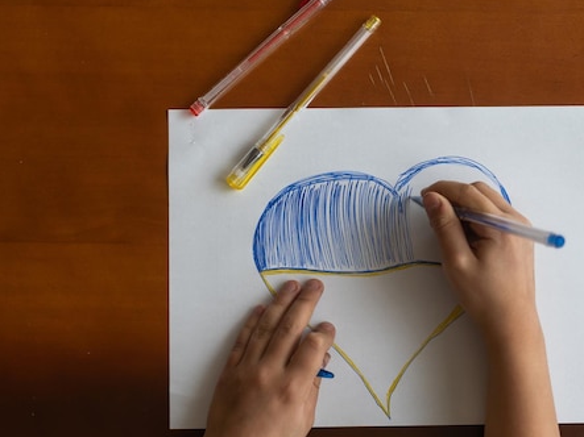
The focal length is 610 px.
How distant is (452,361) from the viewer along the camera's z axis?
529mm

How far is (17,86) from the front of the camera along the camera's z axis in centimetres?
54

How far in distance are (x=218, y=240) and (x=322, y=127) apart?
0.44 feet

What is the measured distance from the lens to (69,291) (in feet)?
1.75

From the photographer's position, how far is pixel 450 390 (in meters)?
0.53

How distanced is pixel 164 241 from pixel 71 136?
0.12 m

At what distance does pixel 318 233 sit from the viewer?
1.76 feet

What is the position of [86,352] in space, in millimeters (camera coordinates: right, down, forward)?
(-177, 115, 531)

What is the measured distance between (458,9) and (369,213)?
0.20 m

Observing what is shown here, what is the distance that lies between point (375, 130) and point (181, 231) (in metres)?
0.19

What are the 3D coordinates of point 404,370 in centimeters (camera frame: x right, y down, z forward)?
(10, 13, 53)

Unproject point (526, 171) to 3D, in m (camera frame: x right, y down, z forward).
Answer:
(0.21, -0.04, 0.53)

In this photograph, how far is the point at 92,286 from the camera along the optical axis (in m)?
0.53

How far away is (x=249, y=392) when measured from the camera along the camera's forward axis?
20.7 inches

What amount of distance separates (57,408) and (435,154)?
396 mm

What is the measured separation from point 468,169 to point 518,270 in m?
0.10

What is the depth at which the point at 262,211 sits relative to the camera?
532 mm

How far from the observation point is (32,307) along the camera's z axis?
0.53 meters
